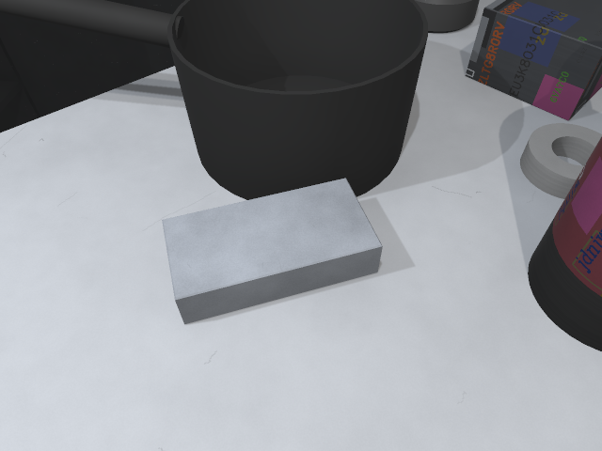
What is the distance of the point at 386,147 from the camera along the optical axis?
1.063 feet

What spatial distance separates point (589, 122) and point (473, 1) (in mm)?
172

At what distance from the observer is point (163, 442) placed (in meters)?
0.236

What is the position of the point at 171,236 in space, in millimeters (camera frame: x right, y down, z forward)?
(-77, 6, 285)

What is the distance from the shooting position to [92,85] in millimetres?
1152

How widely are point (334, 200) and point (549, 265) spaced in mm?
128

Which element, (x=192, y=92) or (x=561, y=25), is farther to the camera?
(x=561, y=25)

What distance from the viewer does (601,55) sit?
351 mm

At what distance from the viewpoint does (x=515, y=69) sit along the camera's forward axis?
0.403 m

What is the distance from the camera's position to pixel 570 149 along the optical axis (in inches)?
14.26

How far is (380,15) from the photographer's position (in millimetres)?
367

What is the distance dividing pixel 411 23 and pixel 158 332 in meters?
0.265

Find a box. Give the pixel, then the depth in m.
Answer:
(268, 249), 0.277 m

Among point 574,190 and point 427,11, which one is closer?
point 574,190

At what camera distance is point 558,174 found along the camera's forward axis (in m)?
0.328

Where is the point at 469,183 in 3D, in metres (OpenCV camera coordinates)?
(0.123, -0.031, 0.350)

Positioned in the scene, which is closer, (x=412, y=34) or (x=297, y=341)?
(x=297, y=341)

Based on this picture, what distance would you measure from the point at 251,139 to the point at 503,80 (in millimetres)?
251
